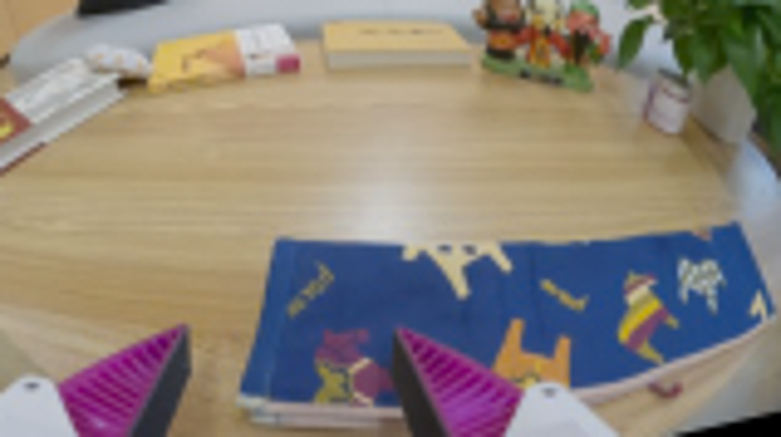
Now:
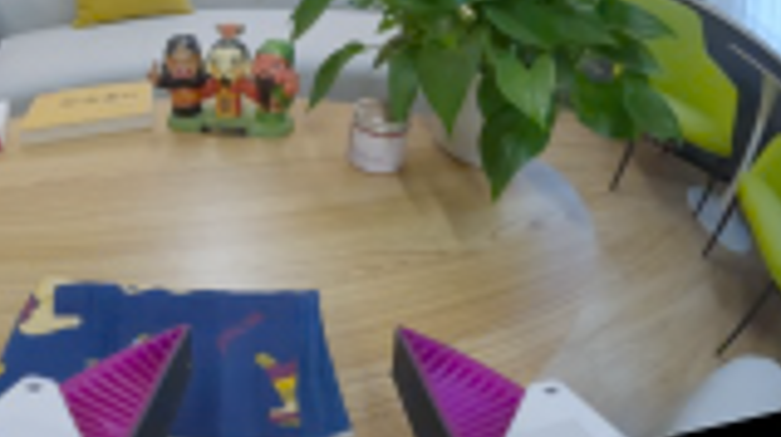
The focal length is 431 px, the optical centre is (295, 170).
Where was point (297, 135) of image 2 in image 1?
[597, 90]
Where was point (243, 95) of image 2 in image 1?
[551, 48]
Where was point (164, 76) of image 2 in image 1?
[489, 17]
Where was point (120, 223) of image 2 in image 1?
[494, 149]
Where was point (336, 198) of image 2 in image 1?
[652, 149]
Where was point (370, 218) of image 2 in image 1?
[679, 169]
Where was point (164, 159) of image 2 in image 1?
[499, 96]
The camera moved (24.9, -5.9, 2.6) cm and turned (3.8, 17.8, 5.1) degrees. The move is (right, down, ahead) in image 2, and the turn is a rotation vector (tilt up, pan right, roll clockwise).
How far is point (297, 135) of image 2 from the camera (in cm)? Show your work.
Same point in image 1: (597, 90)
Lens distortion: too large to triangulate
Estimated depth ≈ 58.9 cm
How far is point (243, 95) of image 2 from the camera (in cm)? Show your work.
Same point in image 1: (551, 48)
Lens distortion: too large to triangulate
Estimated depth ≈ 58.2 cm
